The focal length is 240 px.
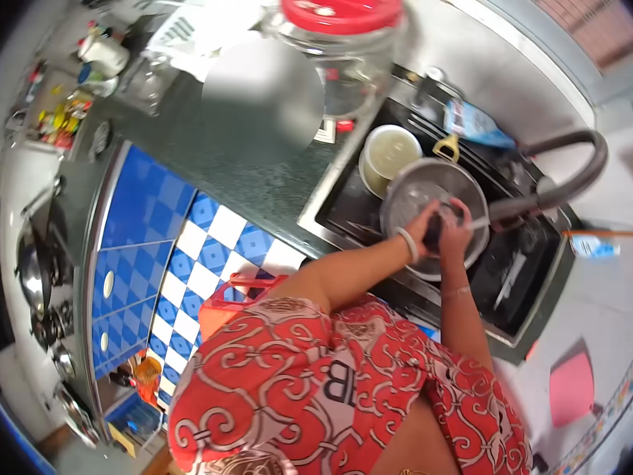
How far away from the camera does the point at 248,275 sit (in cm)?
131.4

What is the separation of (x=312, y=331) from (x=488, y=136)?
558 mm

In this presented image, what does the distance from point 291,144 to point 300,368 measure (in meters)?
0.463

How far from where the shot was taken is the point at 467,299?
36.3 cm

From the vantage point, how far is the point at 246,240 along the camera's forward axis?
4.268 ft

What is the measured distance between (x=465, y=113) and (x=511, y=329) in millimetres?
614

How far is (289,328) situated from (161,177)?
61.25 inches

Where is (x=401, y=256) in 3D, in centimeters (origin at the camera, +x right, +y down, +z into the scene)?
(14.6, 3.3, 40.1)

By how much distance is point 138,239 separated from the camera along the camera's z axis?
4.251 ft

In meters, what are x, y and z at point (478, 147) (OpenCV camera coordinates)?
(0.398, -0.221, 0.473)

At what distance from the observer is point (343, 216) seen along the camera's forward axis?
71.0 centimetres

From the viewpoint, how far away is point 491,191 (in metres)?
0.514

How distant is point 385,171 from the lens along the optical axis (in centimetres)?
61.7

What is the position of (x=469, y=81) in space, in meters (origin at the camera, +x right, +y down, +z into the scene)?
(0.342, -0.353, 0.382)

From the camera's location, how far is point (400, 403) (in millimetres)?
164

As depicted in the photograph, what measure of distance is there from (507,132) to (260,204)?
2.011 ft

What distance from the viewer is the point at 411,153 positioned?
1.941ft
